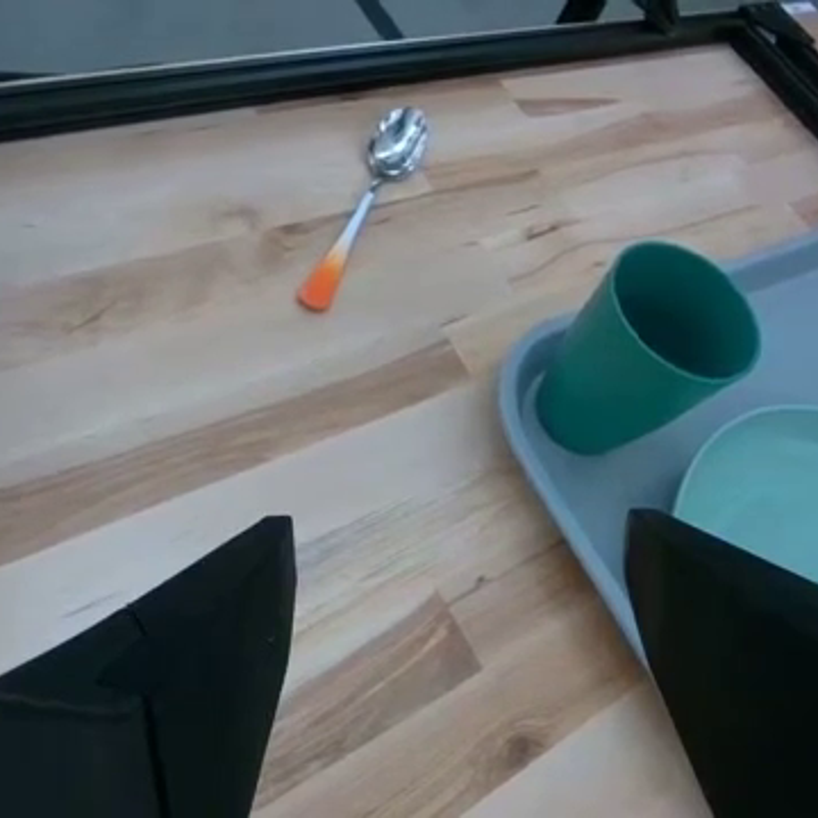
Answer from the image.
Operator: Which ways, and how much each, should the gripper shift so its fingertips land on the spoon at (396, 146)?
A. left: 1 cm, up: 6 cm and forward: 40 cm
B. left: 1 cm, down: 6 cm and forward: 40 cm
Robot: A
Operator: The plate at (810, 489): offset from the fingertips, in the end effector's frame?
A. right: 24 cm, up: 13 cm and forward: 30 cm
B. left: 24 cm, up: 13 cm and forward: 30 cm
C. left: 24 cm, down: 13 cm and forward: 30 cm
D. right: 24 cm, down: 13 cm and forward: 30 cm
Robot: D
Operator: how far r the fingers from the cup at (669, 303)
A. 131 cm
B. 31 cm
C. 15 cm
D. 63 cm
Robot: B
